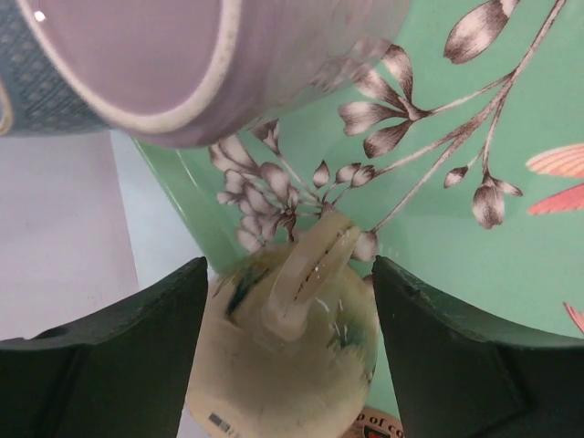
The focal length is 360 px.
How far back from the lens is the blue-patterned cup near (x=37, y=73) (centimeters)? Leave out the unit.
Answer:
11.4
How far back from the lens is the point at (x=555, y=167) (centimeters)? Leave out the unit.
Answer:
12.5
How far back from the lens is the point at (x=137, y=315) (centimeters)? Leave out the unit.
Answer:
8.6
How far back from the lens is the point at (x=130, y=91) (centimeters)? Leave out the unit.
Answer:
8.5
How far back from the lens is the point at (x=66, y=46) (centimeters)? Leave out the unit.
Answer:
8.8
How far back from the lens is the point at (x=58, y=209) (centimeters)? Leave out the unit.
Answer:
24.6
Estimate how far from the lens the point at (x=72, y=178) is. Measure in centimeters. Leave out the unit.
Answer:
24.5
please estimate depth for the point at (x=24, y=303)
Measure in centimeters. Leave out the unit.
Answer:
25.0
